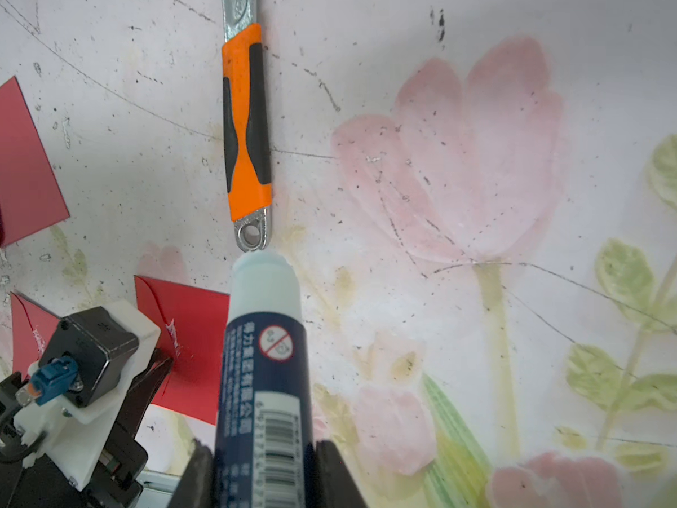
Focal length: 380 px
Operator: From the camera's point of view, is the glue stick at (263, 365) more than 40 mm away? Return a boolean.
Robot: true
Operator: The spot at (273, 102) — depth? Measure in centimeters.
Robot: approx. 21.6 cm
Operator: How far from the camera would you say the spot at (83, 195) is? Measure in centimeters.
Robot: approx. 26.3 cm
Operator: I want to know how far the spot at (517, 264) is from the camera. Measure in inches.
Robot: approx. 8.5 in
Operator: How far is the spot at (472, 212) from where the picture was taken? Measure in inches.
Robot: approx. 8.3 in
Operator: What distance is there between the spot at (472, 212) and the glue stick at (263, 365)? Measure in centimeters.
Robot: approx. 15.3 cm
